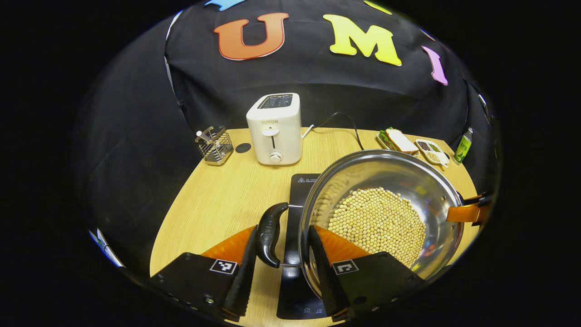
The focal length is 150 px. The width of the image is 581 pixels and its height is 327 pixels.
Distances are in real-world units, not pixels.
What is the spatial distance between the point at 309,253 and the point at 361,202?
135 millimetres

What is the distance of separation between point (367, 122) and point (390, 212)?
0.579m

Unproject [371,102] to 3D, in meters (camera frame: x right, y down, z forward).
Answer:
(0.376, -0.335, 0.533)

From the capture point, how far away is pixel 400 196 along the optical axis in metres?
0.199

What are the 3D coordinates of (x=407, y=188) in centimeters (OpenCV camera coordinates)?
(21.1, 4.6, 19.5)

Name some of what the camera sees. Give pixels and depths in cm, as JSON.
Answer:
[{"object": "pot handle", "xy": [269, 233], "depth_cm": 11.8}]

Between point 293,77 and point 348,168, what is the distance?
0.520 meters

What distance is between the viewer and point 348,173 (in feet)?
0.643

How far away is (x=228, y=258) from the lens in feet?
0.246

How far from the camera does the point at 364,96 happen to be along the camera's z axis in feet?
1.706

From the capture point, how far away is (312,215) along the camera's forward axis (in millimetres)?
145

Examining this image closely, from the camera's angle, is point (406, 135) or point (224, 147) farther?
point (406, 135)

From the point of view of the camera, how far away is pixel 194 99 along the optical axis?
20.39 inches

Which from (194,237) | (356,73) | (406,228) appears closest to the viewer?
(406,228)

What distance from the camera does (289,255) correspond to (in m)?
0.187

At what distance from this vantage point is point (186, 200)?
0.317 m

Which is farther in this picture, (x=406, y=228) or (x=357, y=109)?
(x=357, y=109)

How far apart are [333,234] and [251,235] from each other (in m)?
0.075
